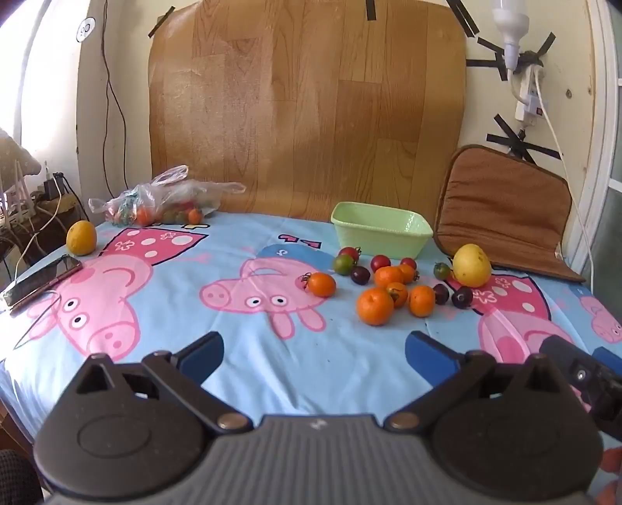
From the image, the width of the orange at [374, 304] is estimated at 0.04 m.
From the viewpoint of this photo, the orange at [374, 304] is 0.30 m away.
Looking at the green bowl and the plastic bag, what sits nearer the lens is the green bowl.
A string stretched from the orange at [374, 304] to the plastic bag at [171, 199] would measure 0.46 m.
